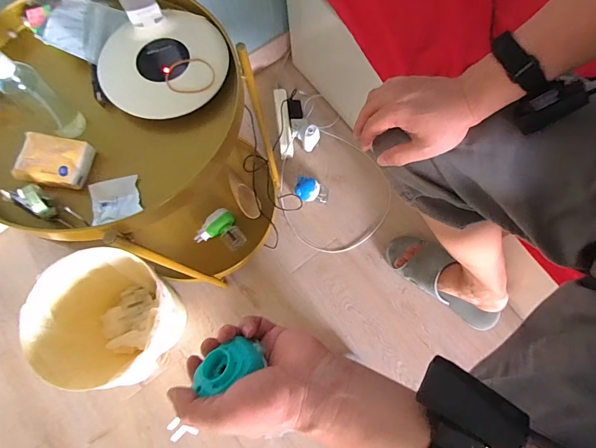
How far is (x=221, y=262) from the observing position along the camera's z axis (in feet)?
2.779

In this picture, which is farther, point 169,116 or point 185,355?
point 185,355

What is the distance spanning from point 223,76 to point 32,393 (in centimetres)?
82.3

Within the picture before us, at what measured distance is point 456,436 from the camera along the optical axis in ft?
0.799

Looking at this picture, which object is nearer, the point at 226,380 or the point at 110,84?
the point at 226,380

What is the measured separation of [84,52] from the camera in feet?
1.679

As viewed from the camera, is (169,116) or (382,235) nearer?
(169,116)

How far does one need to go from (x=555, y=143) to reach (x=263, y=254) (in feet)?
2.120

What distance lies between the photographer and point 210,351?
0.339 metres

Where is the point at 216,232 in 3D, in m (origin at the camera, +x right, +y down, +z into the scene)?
(-0.178, 0.018, 0.836)

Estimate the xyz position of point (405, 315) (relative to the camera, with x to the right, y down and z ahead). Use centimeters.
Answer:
(25.5, 21.5, 85.8)

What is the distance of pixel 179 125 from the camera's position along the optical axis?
0.493 metres

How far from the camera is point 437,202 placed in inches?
20.37

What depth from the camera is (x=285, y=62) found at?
1062 millimetres

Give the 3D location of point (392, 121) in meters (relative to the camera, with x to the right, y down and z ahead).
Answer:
(0.113, -0.122, 0.431)

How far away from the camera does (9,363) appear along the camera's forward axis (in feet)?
2.869

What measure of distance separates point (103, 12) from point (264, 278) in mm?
594

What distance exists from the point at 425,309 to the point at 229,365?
2.121ft

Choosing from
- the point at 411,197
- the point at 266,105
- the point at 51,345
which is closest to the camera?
the point at 411,197

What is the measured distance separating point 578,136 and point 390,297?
1.803 ft

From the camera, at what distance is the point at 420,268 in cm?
82.6

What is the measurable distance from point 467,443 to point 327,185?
753 mm

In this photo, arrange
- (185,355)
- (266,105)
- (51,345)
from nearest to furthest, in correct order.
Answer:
(51,345), (185,355), (266,105)
